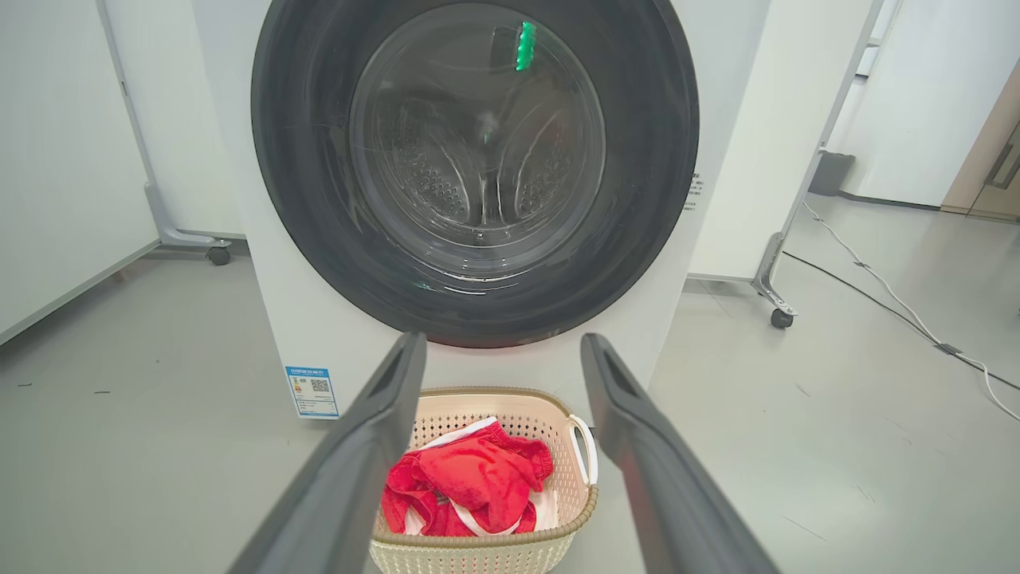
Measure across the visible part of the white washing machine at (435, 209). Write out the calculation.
Real size ~ 53.5 cm
Edges: (241, 209), (704, 209)
Apparent size = 704 - 241 = 463 px
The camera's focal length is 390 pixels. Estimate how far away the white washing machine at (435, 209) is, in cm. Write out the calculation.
Distance from the camera = focal length * real size / apparent size = 390 * 53.5 / 463 = 45.1 cm
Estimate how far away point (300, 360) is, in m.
0.568
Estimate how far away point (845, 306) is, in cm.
126.2
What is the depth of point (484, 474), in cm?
48.0
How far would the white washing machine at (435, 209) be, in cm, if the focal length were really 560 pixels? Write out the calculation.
Distance from the camera = focal length * real size / apparent size = 560 * 53.5 / 463 = 64.7 cm
